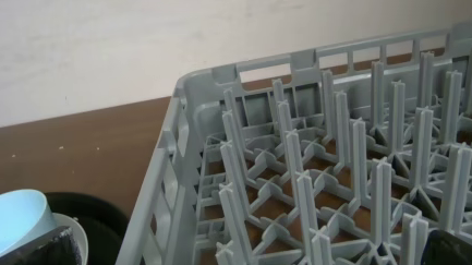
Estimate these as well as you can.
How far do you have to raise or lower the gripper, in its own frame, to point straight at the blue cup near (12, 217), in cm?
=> Shift 12.2 centimetres down.
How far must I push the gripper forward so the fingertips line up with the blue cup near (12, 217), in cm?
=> 15.3 centimetres forward.
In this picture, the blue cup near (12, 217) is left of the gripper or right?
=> Should be left.
